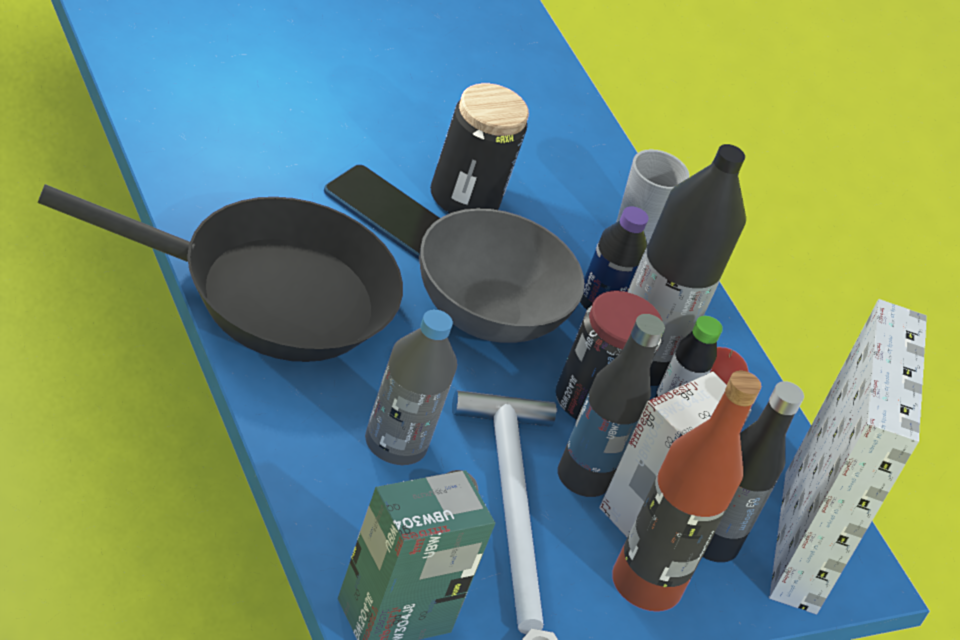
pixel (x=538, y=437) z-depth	2.28 meters
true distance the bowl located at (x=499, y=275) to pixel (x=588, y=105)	0.39 meters
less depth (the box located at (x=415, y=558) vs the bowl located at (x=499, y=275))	The box
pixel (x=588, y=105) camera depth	2.75 meters
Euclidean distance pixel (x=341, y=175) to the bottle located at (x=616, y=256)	0.35 meters
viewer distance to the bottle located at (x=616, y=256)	2.39 meters
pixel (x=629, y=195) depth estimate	2.51 meters
